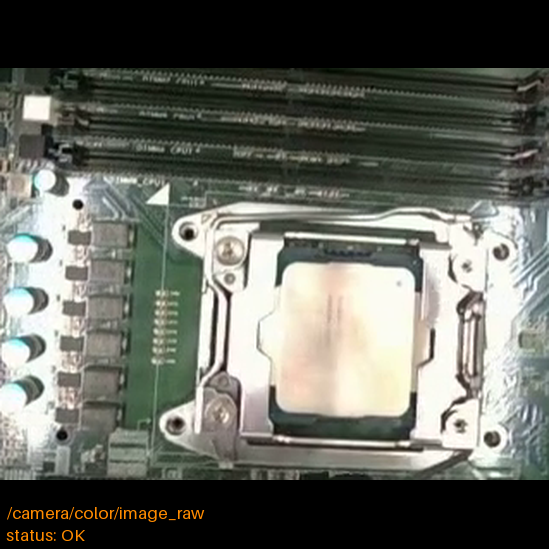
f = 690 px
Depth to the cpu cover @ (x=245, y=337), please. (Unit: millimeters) Roughly 195 mm.
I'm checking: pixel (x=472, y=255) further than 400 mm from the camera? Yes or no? No.
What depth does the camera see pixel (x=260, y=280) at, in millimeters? Around 196 mm.
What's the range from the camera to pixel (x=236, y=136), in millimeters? Its depth is about 199 mm.
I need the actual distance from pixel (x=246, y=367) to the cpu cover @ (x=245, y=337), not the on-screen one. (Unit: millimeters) approx 8 mm
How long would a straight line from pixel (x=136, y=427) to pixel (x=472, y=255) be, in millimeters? My estimate is 110 mm.
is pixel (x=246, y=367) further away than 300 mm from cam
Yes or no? No.
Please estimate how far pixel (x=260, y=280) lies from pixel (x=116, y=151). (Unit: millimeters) That's roughly 56 mm.
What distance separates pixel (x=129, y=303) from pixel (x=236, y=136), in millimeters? About 58 mm apart.
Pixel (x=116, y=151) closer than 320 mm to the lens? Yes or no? Yes.
